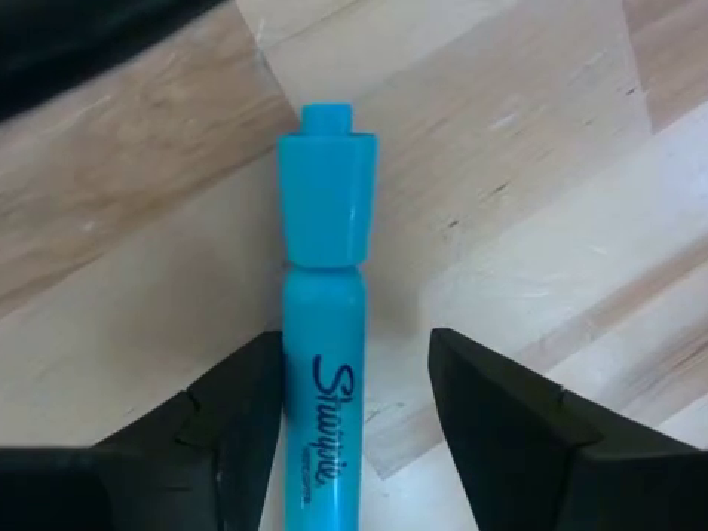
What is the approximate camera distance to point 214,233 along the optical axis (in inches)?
3.79

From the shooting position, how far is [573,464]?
60 mm

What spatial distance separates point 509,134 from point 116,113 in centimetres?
8.2

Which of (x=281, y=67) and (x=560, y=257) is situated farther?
(x=560, y=257)

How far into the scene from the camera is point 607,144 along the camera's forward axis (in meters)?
0.117

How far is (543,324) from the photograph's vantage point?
0.128 meters

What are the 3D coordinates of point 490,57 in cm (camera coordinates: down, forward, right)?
(-4.3, 10.3, 2.8)

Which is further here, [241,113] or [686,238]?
[686,238]

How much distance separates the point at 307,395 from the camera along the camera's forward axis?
0.092 m

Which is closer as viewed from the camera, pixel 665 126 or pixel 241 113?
pixel 241 113

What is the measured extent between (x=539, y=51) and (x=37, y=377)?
127mm

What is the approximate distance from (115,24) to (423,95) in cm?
6.0

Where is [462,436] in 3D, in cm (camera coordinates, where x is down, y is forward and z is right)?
(3.2, 9.1, 2.0)

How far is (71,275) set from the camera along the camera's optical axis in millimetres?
91

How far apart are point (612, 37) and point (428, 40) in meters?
0.043

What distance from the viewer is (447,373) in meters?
0.097

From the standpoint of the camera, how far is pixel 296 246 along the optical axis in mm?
89

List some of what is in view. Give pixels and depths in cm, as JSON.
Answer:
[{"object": "teal Sharpie marker", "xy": [325, 297], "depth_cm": 8.8}]
